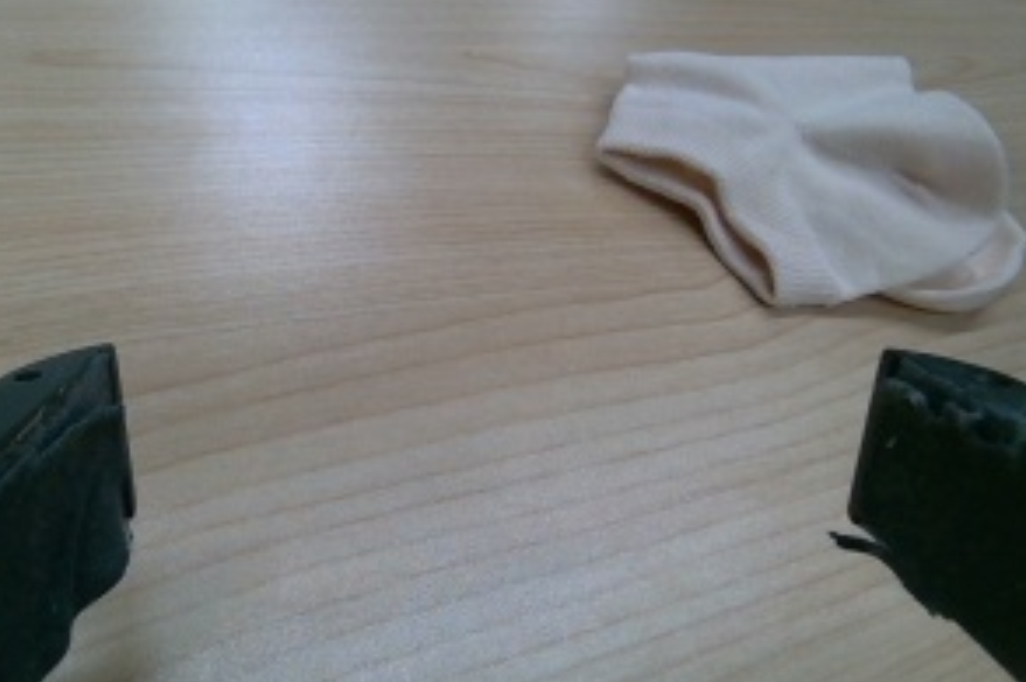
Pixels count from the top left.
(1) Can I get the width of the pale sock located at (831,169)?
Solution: 9.1 centimetres
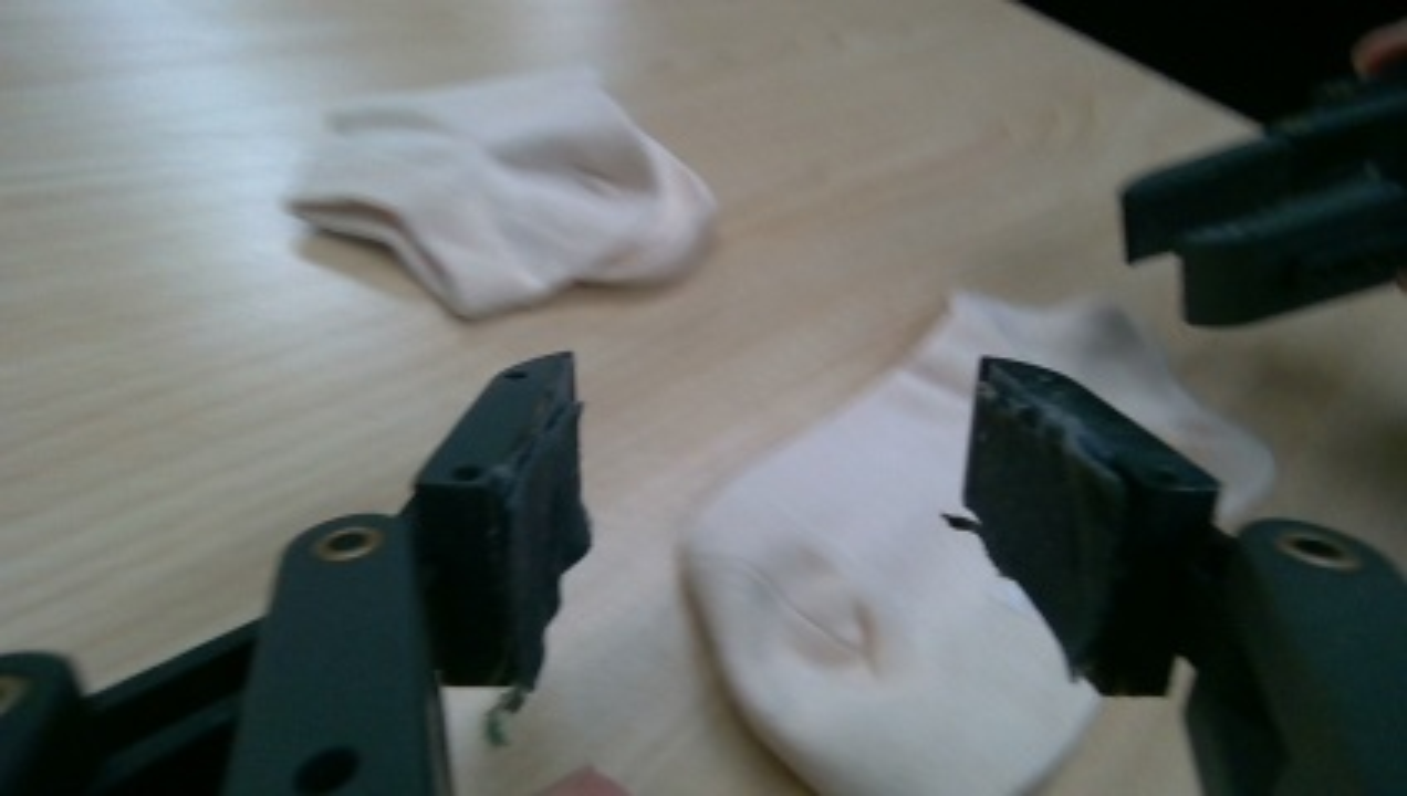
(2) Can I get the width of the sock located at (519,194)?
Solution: 10.8 centimetres
